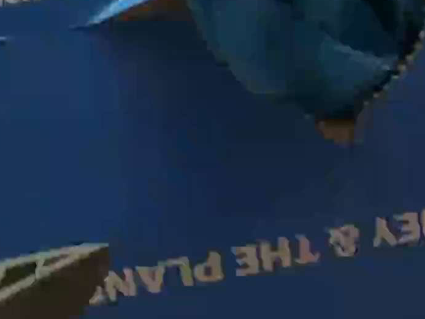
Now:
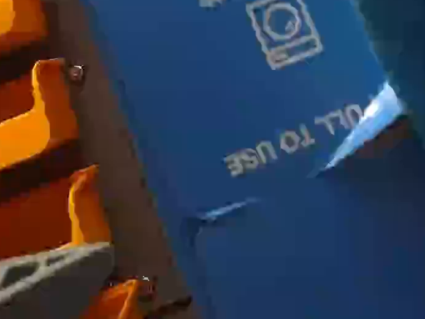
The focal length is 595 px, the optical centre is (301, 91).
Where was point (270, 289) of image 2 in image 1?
[7, 134]
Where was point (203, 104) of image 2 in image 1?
out of view
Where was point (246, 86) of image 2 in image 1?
out of view
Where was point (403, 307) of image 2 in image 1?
[140, 180]
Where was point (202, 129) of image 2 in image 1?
out of view
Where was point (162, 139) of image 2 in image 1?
out of view
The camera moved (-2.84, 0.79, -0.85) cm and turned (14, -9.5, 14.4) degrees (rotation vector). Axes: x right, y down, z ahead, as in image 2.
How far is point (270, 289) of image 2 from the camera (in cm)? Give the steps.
In image 1: (7, 134)
Lens distortion: too large to triangulate
Depth by eye ~ 13.8 cm
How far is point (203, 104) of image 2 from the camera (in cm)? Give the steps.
In image 1: out of view, so can't triangulate
Depth by eye ~ 14.5 cm
